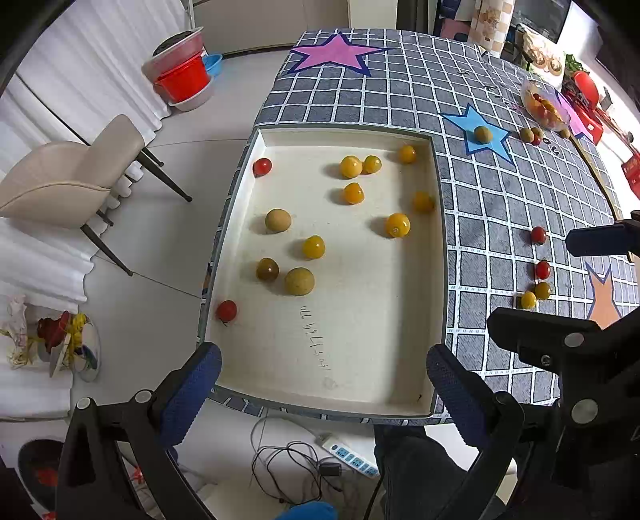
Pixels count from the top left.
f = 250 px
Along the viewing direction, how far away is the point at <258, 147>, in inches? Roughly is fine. 11 in
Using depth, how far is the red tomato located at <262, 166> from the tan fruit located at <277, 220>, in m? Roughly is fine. 0.08 m
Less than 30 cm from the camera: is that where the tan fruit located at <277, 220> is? yes
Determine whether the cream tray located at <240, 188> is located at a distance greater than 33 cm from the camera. no
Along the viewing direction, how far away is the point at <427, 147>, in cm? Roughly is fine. 24 cm
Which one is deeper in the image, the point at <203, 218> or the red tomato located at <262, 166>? the point at <203, 218>
